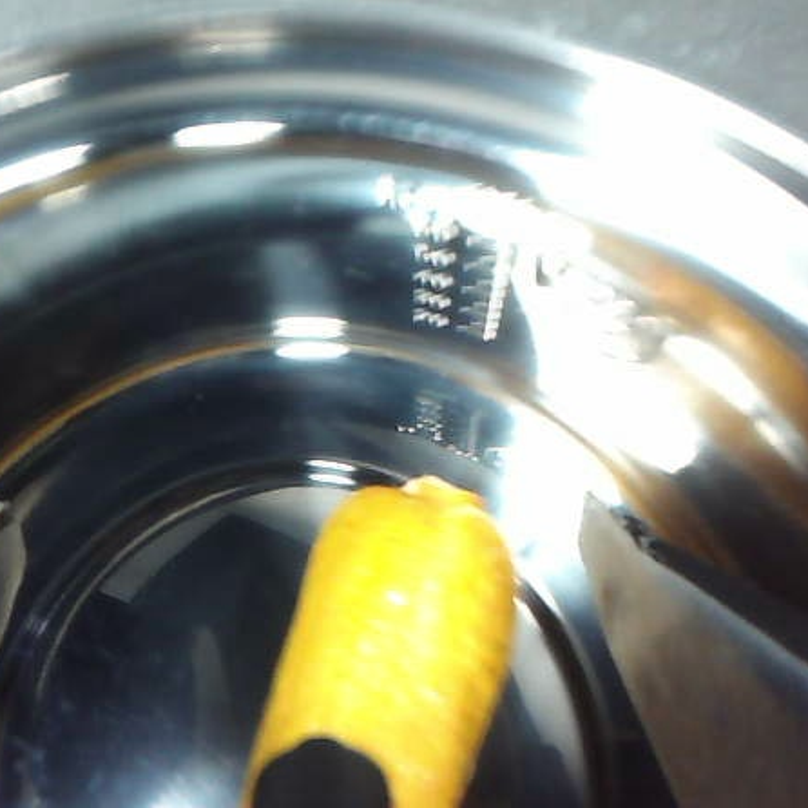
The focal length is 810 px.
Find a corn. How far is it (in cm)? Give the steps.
Pixel: (388, 634)
Opposite edges: (291, 628), (502, 692)
Apparent size = sqrt((502 - 291)**2 + (692 - 628)**2) = 220 px
True size ~ 3.9 cm
Depth = focal length * true size / apparent size = 810 * 3.9 / 220 = 14.4 cm
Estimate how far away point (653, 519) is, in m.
0.17
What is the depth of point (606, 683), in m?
0.18
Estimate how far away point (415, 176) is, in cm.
14.7
